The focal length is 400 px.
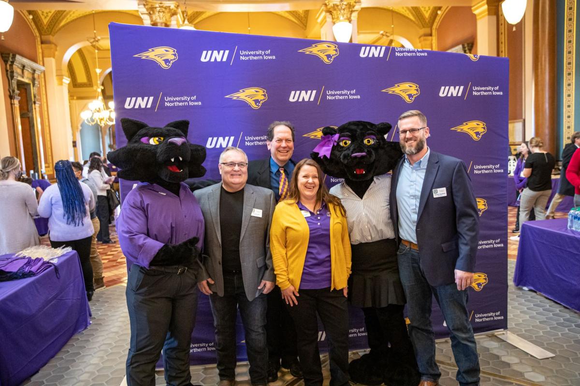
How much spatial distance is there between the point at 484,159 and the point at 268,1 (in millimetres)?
6795

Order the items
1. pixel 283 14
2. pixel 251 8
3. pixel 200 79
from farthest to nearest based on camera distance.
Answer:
1. pixel 283 14
2. pixel 251 8
3. pixel 200 79

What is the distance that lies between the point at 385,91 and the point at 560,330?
8.42ft

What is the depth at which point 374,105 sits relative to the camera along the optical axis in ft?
10.6

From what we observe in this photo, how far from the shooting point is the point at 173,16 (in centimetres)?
824

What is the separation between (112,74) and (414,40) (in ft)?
40.6

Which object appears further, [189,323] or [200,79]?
[200,79]

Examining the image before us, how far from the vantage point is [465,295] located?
251 cm

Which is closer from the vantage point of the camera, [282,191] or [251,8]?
[282,191]

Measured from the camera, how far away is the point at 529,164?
5801 millimetres

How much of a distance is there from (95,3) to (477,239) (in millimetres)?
9105

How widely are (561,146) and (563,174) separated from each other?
3.36m

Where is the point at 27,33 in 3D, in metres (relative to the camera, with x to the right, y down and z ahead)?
(-7.29, -4.46, 11.18)

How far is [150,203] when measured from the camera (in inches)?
89.7

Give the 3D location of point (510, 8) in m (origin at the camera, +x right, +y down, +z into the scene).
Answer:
(2.70, -2.26, 4.93)

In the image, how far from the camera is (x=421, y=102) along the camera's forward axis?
10.8 feet

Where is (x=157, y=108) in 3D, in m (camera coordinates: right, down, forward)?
(-0.97, -0.62, 2.95)

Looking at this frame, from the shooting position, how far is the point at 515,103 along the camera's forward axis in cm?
976

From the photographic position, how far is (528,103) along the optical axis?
8.99 metres

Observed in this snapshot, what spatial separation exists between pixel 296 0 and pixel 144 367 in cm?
835

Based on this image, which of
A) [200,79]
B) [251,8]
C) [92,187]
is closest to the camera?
[200,79]

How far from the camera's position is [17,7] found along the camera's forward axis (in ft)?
28.9

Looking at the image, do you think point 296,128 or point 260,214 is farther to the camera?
point 296,128
